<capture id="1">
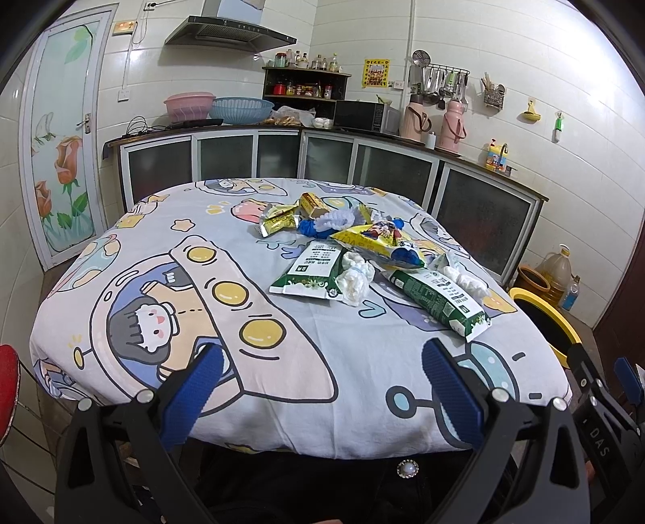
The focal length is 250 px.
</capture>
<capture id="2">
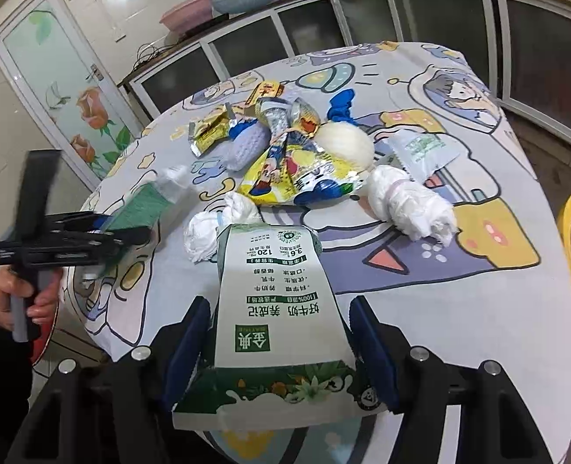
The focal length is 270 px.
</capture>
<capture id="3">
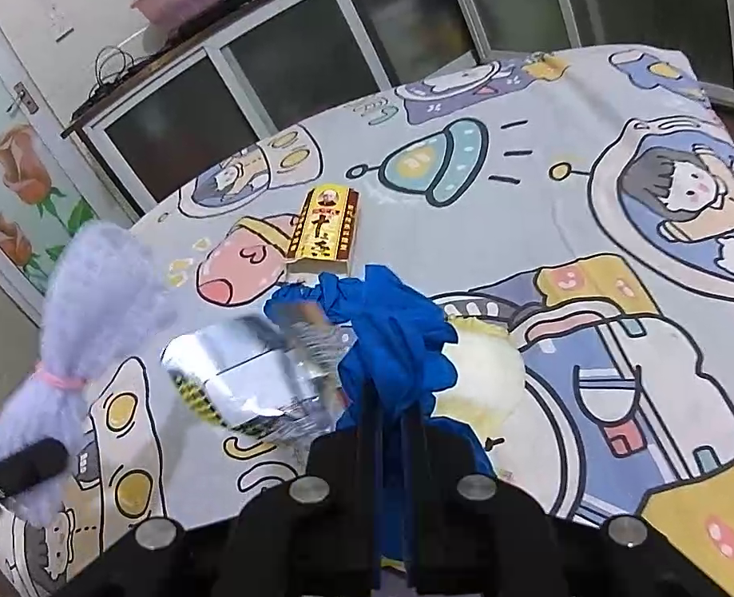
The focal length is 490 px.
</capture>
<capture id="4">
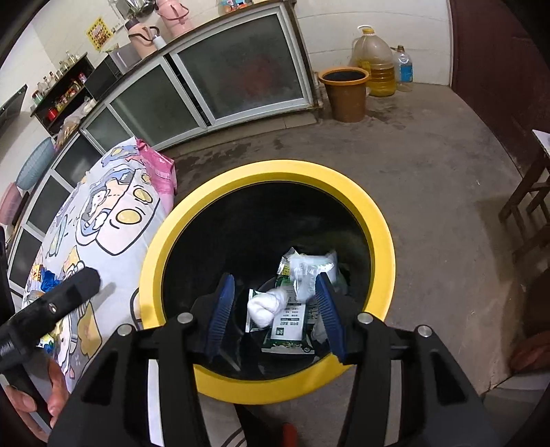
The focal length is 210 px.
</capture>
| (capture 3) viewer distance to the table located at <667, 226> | 0.32 metres |
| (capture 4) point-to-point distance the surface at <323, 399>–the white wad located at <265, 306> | 0.40 metres |
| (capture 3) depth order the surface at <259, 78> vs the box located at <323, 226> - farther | The surface at <259, 78> |
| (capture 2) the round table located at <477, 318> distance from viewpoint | 0.14 metres |
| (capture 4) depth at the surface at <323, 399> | 0.42 metres |
